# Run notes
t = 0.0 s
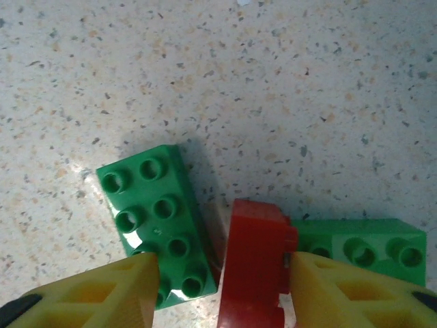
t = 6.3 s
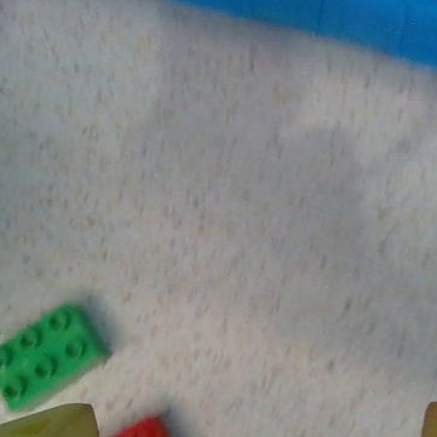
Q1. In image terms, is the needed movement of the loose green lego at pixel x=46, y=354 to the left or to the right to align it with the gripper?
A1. Right

